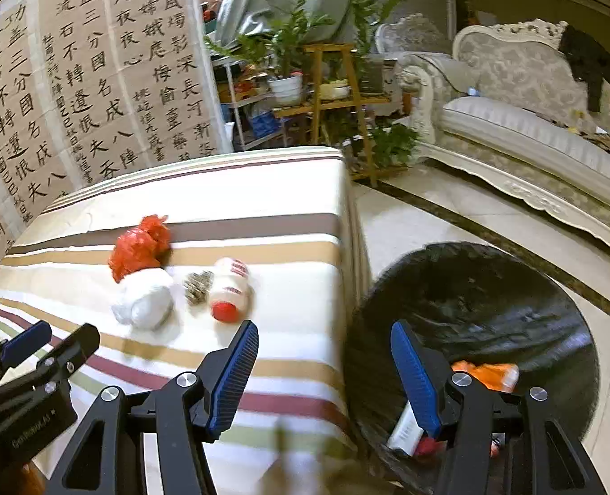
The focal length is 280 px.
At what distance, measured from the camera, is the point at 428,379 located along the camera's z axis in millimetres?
73

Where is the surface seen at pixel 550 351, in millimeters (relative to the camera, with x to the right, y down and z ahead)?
(256, 108, 188)

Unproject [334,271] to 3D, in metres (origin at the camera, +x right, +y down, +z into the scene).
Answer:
(0.021, 0.018, 0.198)

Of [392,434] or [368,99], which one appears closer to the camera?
[392,434]

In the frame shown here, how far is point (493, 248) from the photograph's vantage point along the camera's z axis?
0.910 ft

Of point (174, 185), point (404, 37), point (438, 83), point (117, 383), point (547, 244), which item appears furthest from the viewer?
point (404, 37)

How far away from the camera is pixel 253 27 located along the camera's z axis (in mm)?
976

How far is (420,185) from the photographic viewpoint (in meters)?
1.401

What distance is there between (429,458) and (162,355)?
249 millimetres

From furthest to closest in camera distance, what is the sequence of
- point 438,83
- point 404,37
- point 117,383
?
point 404,37
point 438,83
point 117,383

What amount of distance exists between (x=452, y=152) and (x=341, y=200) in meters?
1.373

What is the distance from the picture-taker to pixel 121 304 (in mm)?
161

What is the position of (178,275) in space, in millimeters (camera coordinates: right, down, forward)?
(-107, 23, 215)

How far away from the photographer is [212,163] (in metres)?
0.388

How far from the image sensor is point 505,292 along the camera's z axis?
0.274 meters

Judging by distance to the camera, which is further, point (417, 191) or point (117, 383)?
point (417, 191)

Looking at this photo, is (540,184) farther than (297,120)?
No

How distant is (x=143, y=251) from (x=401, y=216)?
119.6 cm

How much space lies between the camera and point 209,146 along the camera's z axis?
1065 mm

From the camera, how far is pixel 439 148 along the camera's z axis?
4.441ft

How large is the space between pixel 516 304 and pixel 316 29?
1.524 metres

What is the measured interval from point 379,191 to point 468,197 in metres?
0.494

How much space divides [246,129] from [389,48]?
203.7cm
